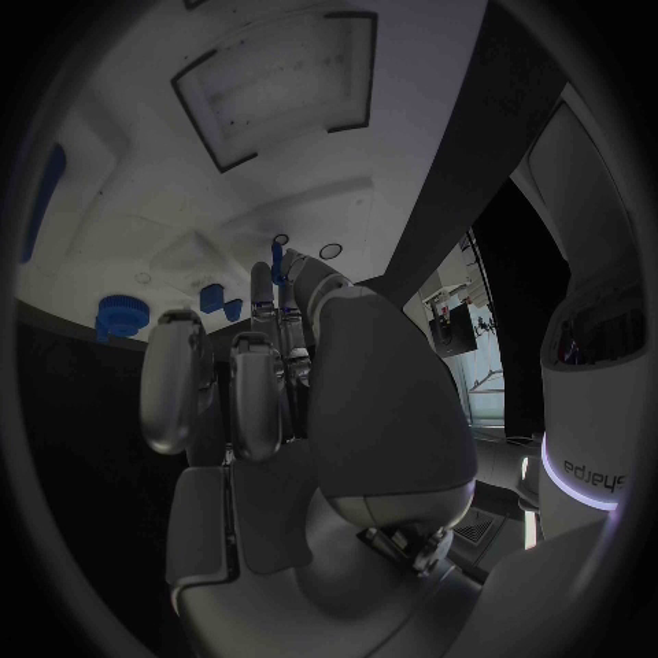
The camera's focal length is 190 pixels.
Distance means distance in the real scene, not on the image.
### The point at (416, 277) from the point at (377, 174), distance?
It's about 0.265 m.

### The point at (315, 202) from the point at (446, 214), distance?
It's about 0.157 m.

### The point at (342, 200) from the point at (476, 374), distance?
It's about 3.831 m.

